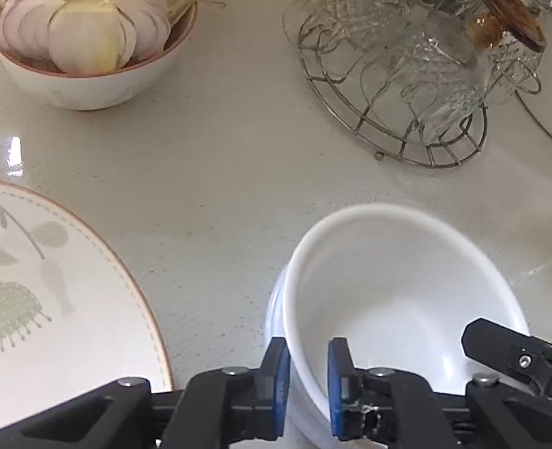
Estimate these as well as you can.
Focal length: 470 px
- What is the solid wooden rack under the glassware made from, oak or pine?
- The rack under the glassware is made of metal wire, not solid wood.
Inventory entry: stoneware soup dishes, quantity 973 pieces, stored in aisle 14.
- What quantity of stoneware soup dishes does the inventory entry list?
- 973 pieces
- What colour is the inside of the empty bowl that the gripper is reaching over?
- White
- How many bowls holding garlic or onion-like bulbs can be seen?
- There is one such bowl.
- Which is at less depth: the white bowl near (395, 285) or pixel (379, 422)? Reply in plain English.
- The white bowl near (395, 285) and pixel (379, 422) differ in depth, and the closer of them is pixel (379, 422).
